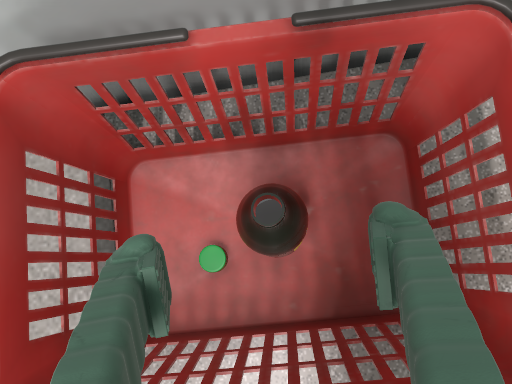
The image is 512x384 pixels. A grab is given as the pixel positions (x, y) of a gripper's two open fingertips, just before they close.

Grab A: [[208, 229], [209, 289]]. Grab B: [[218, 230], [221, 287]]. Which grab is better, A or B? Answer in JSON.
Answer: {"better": "B", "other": "blocked"}

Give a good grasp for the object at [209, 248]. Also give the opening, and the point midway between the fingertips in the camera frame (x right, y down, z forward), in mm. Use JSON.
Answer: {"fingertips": [[198, 241], [228, 278]], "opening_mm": 57, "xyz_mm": [-51, 82, 558]}

